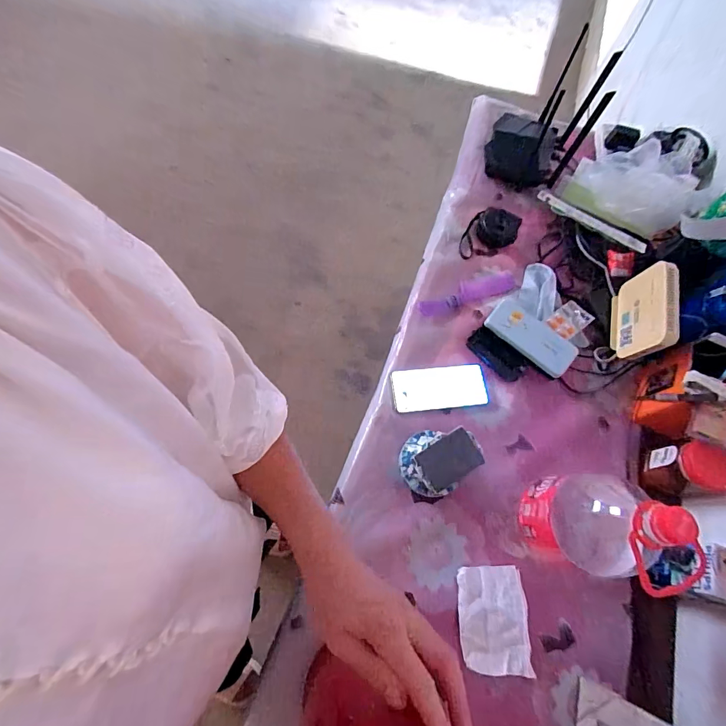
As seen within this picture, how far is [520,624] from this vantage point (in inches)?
23.07

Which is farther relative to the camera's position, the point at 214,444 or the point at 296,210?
the point at 296,210

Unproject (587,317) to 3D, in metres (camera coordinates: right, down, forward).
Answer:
(0.427, -0.087, 0.777)

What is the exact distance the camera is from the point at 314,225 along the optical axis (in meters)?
1.838

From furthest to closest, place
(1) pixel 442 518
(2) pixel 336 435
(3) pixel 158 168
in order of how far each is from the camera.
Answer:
(3) pixel 158 168 → (2) pixel 336 435 → (1) pixel 442 518

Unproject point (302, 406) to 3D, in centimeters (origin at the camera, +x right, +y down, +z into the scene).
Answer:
(-24.0, 17.2, 162.1)

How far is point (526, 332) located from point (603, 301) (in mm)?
180

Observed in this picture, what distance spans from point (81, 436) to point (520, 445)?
2.085 ft

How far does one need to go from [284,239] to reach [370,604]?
1.698 meters

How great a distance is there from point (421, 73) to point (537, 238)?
5.391 feet

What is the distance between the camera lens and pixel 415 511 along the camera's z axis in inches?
25.55

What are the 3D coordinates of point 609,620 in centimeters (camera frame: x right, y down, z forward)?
(38.0, 39.7, 63.1)

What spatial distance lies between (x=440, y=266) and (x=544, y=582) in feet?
1.980

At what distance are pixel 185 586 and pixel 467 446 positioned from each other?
0.405 meters

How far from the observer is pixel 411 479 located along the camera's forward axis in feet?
2.070

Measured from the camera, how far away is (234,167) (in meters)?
1.858

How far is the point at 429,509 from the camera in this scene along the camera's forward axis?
651 mm

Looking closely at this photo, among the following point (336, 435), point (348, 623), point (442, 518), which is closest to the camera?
point (348, 623)

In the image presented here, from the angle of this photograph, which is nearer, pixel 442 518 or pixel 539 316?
pixel 442 518

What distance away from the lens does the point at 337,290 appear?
1.726 meters

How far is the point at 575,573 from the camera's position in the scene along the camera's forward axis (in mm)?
677

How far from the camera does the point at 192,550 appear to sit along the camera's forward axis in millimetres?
262

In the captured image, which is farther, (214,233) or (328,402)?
(214,233)
